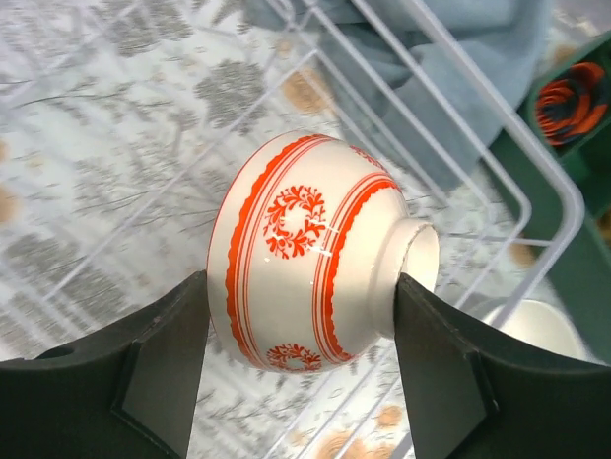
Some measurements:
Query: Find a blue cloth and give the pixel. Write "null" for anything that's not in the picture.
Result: [495, 65]
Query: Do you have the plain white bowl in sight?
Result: Yes
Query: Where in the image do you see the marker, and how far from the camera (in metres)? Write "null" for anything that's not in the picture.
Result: null
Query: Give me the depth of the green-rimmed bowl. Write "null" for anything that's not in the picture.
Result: null
